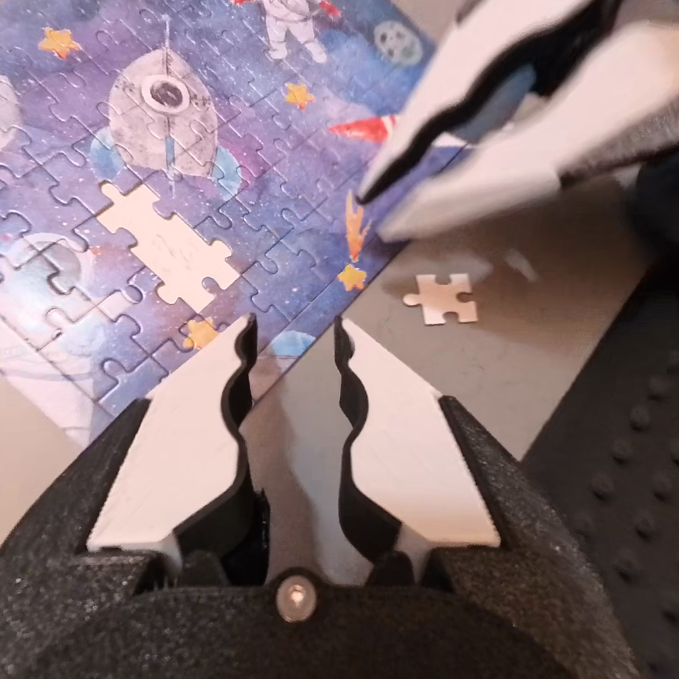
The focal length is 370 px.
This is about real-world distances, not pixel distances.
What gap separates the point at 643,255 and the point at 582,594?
0.279 metres

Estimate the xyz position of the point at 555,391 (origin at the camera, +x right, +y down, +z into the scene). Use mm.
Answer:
(116, 29, 217)

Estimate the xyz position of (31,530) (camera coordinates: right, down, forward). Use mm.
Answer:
(-52, 32, 56)

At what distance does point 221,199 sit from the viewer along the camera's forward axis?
0.588 feet

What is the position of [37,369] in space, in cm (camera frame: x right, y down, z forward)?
(-12.0, 1.2, 13.5)

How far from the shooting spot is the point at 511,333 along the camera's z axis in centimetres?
21.7

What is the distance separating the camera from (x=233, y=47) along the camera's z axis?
20.4 cm

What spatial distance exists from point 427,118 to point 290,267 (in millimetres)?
82

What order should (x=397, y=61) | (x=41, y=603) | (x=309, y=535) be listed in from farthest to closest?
(x=397, y=61), (x=309, y=535), (x=41, y=603)

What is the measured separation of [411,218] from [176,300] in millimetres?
105

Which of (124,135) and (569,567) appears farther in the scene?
(124,135)

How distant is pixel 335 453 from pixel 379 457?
0.095 metres

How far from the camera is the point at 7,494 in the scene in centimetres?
12.2

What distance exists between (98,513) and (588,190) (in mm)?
316

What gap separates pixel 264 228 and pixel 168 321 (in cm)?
6.5

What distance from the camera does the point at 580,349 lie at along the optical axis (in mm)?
230

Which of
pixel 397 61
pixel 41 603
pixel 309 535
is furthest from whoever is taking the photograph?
pixel 397 61

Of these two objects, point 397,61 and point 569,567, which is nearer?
point 569,567

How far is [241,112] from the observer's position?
196 millimetres

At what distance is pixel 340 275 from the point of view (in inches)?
7.51

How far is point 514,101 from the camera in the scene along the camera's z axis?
0.174 m

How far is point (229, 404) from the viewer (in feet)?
0.290

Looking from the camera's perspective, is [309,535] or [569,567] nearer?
[569,567]
